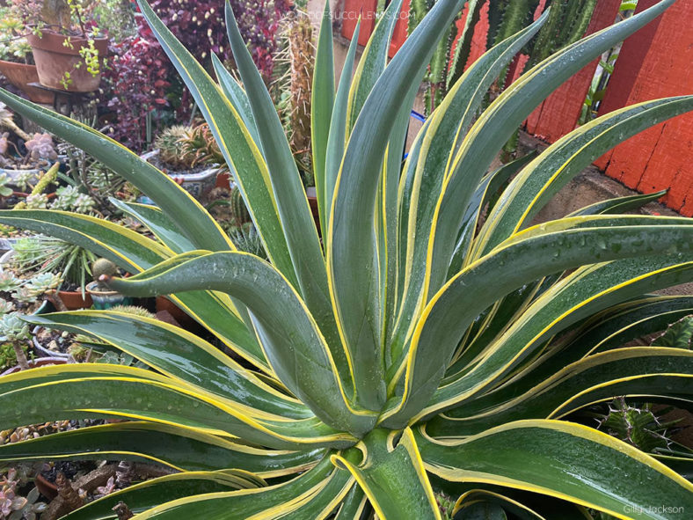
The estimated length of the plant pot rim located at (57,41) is 1 foot.
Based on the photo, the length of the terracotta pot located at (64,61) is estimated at 1 foot.
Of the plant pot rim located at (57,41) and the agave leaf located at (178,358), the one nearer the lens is the agave leaf.
